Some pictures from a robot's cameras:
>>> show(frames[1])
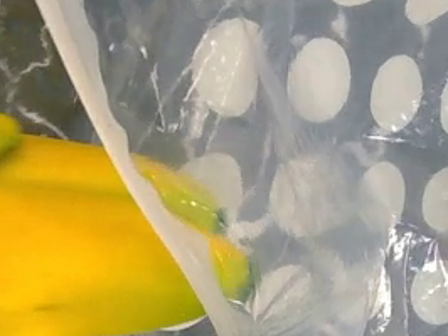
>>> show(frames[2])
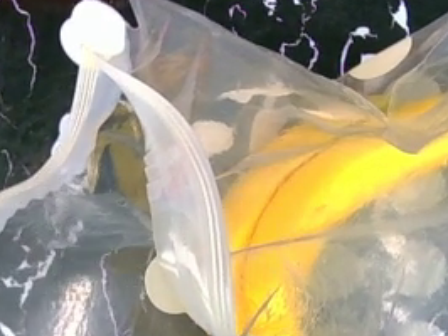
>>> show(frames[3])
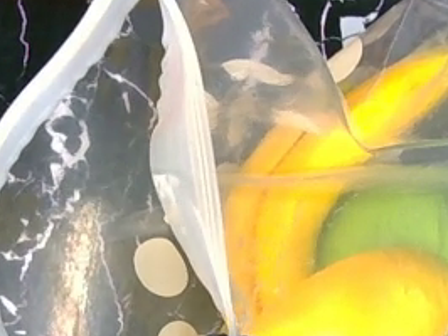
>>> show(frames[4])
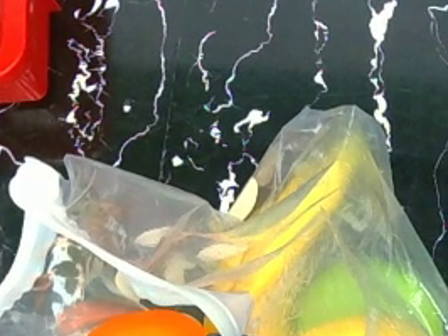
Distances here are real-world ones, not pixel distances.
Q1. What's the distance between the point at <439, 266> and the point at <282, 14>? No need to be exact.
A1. Roughly 19 centimetres

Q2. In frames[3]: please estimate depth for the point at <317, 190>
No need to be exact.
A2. Roughly 28 centimetres

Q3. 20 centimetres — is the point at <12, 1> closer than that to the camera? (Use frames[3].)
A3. No

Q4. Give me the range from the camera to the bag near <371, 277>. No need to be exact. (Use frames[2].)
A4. Roughly 31 centimetres

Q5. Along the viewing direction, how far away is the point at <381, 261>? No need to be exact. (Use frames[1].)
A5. Roughly 31 centimetres

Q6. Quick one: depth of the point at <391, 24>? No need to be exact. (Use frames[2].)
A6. Roughly 34 centimetres

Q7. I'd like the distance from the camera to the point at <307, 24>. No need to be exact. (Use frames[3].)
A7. Roughly 36 centimetres

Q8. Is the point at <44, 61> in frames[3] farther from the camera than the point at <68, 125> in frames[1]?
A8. Yes

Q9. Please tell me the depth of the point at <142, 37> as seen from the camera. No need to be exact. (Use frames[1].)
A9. Roughly 30 centimetres

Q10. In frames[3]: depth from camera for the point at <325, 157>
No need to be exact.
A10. Roughly 29 centimetres

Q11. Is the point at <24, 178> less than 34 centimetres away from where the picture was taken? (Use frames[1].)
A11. Yes

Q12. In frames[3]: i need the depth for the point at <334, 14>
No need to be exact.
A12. Roughly 36 centimetres

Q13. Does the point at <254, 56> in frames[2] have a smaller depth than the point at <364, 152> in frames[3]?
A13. No

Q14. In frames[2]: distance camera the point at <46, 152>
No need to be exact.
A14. Roughly 36 centimetres

